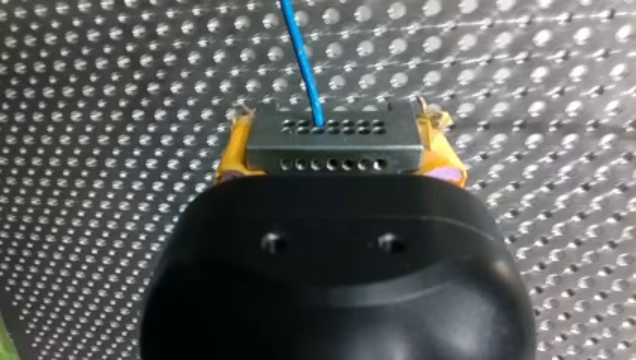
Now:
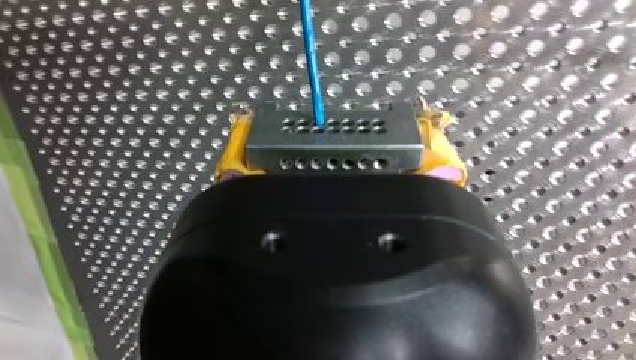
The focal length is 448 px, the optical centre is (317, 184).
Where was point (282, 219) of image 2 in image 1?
on the gripper
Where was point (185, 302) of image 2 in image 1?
on the gripper
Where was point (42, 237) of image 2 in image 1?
out of view
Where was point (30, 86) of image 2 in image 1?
out of view
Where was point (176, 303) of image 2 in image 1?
on the gripper
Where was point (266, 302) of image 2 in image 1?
on the gripper
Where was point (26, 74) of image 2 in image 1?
out of view
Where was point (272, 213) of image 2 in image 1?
on the gripper
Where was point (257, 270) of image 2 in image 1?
on the gripper
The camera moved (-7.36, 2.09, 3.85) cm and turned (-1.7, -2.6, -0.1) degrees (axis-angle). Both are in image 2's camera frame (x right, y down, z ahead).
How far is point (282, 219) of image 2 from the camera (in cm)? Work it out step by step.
Same point in image 1: it moves with the camera, so can't triangulate
Depth by eye ≈ 8.4 cm
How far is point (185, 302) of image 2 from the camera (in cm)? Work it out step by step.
Same point in image 1: it moves with the camera, so can't triangulate
Depth by eye ≈ 7.5 cm
